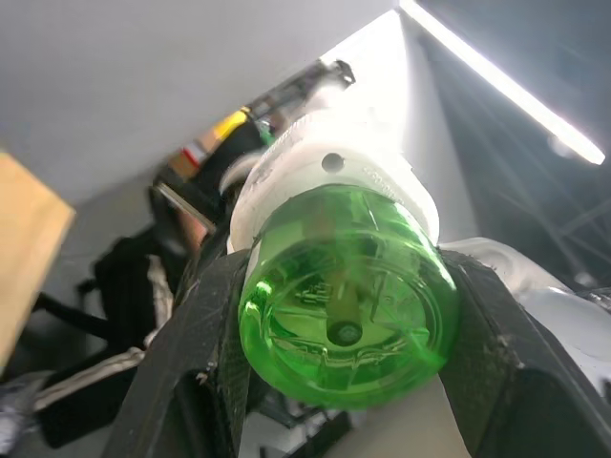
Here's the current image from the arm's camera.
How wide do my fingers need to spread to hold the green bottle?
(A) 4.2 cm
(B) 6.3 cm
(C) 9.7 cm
A
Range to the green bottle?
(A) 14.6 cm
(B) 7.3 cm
B
